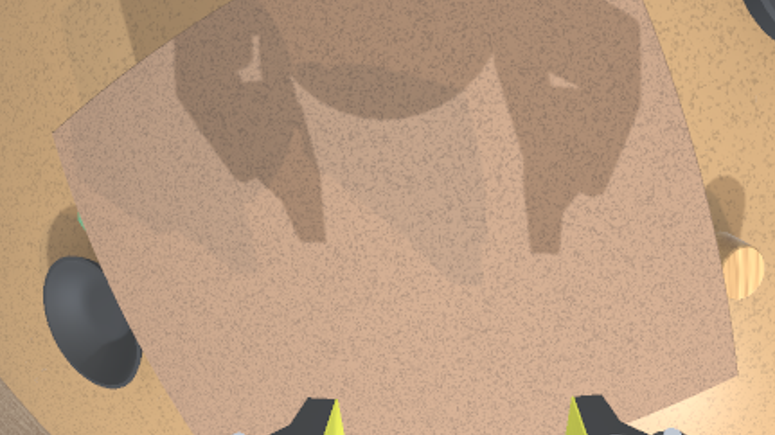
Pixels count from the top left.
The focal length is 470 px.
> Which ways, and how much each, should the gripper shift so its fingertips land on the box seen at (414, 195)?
Left: 1.3 centimeters / up: 5.4 centimeters / forward: 5.0 centimeters
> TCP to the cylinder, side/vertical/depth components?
Right: 15.1 centimeters / up: 0.6 centimeters / forward: 9.9 centimeters
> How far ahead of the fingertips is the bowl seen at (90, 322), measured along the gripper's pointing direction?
About 14.1 centimeters
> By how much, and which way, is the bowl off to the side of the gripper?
Left: 27.0 centimeters
